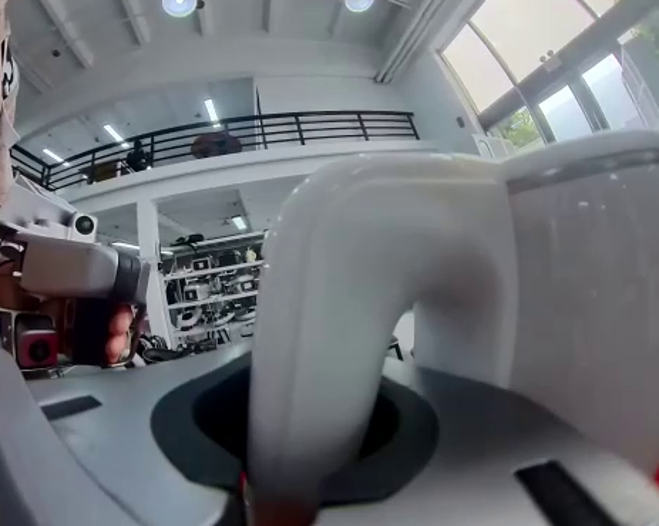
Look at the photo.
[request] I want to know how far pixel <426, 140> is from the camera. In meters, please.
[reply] 3.472 meters.
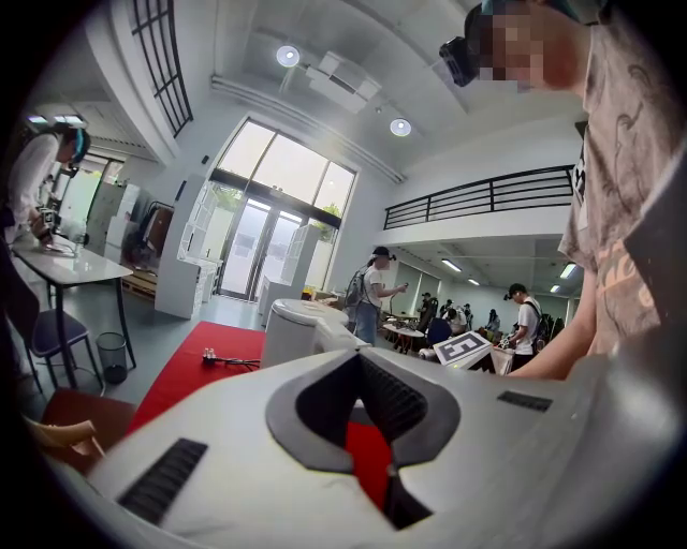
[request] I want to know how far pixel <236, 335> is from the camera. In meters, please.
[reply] 0.497 meters.
